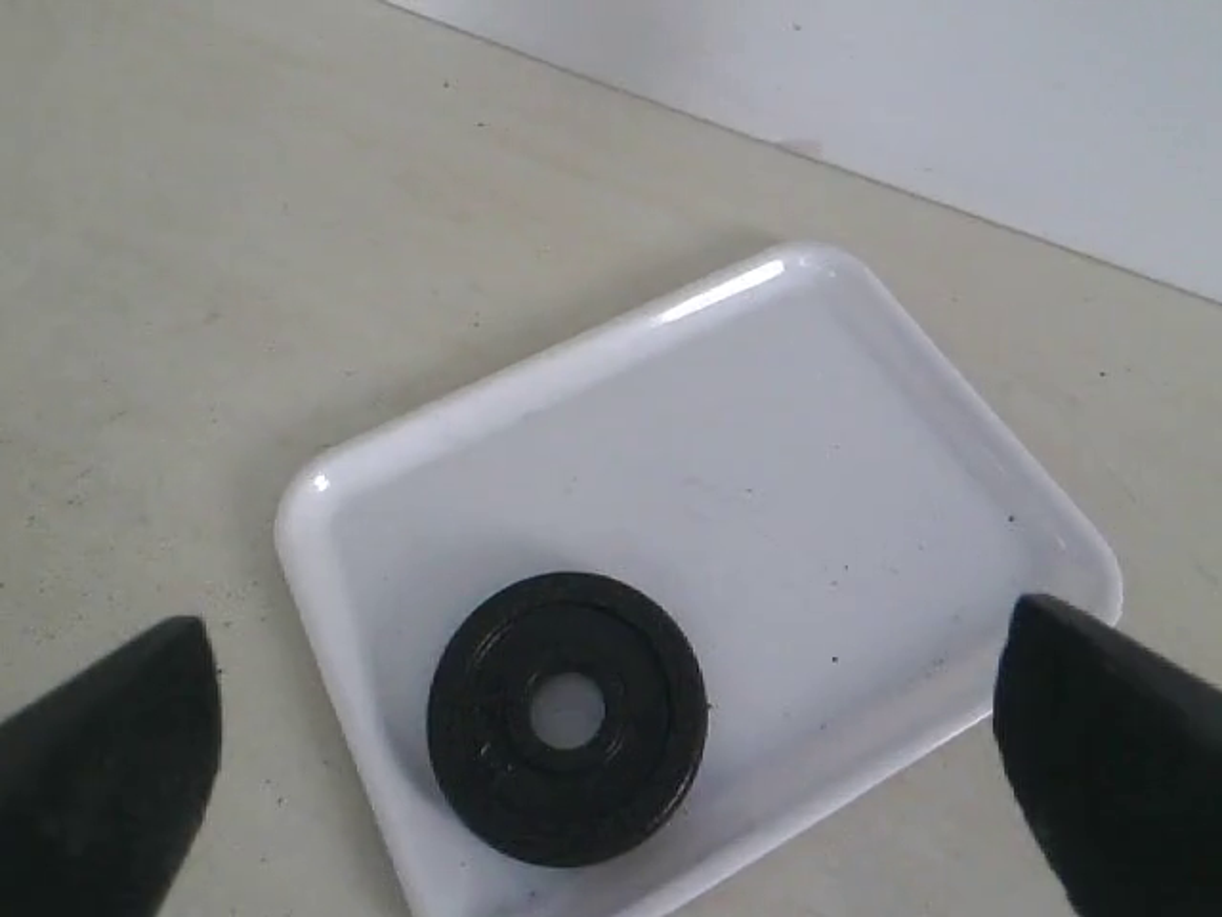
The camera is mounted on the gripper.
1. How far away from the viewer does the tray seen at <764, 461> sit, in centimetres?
Close to 38.3 cm.
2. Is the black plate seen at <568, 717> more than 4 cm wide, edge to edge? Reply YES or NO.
YES
